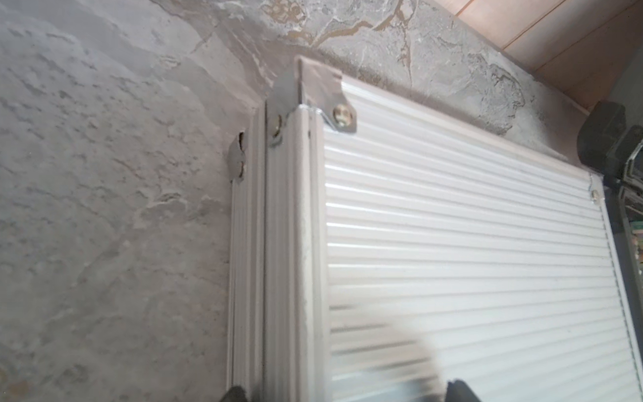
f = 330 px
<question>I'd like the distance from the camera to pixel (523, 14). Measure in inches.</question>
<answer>Around 12.2 in.</answer>
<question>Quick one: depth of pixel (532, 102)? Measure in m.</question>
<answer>Somewhere near 0.307 m.</answer>
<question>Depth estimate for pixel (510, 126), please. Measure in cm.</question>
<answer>It's 27.3 cm away.</answer>
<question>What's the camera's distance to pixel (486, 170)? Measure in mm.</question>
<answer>It's 130 mm away.</answer>
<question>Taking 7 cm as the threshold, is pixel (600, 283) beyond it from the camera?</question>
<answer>yes</answer>
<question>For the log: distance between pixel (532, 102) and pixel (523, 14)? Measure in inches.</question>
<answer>About 3.2 in.</answer>
